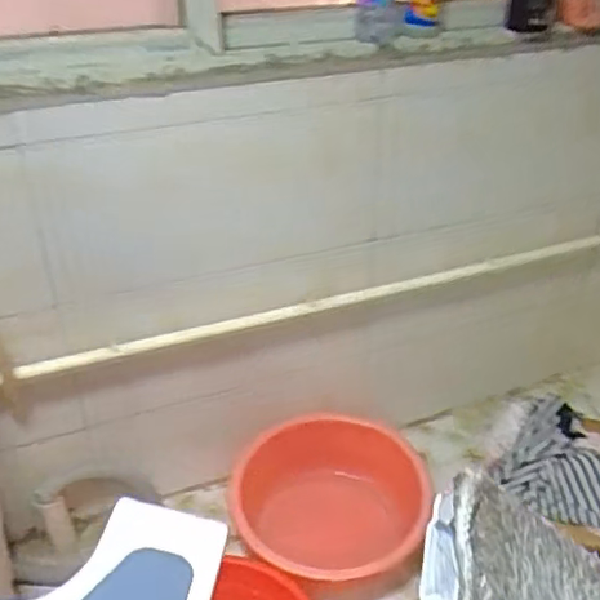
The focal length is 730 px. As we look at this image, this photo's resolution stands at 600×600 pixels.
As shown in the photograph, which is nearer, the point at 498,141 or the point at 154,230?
the point at 154,230

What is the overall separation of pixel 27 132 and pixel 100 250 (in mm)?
252

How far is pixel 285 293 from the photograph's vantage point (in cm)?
144.4

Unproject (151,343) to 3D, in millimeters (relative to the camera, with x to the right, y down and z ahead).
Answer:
(-273, 80, 1377)

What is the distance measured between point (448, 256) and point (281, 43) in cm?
56.0

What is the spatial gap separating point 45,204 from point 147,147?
0.630 ft

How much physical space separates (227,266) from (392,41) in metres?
0.52

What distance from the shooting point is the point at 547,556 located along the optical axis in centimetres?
22.9

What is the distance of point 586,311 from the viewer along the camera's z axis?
186.3 cm

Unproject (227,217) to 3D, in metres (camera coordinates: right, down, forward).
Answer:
(-0.133, -0.154, 1.358)

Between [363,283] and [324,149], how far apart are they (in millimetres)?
299

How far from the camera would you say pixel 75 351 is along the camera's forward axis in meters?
1.34

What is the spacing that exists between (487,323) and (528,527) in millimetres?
1616

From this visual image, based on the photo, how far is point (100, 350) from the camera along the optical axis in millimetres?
1346

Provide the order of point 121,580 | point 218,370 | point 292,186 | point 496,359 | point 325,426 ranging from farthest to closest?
1. point 496,359
2. point 325,426
3. point 218,370
4. point 292,186
5. point 121,580

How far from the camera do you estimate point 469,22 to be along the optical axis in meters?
1.36

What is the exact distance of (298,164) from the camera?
1.34 metres

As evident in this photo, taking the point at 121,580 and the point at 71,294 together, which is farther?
the point at 71,294

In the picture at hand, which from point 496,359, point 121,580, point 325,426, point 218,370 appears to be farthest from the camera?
point 496,359

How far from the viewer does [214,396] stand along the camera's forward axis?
1.55m

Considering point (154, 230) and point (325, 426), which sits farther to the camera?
point (325, 426)

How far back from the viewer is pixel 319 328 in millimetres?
1580

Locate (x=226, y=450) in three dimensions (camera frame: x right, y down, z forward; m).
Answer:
(-0.164, 0.338, 1.670)
